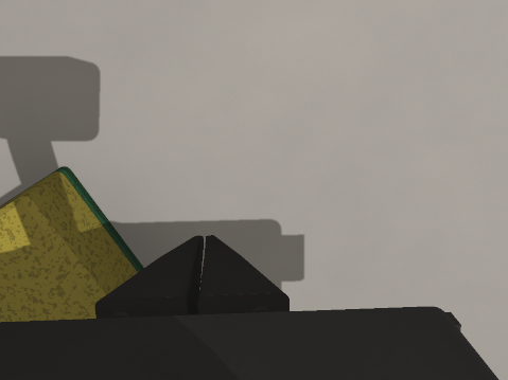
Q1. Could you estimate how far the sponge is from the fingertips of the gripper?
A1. 6.7 cm

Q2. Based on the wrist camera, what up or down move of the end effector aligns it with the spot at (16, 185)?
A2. 1.8 cm up

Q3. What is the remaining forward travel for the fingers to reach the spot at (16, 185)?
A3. 1.6 cm

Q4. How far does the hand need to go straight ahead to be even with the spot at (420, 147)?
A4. 1.0 cm

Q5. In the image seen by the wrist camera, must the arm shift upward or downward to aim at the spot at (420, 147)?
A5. up

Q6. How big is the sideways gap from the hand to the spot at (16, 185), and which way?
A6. 8.2 cm to the left

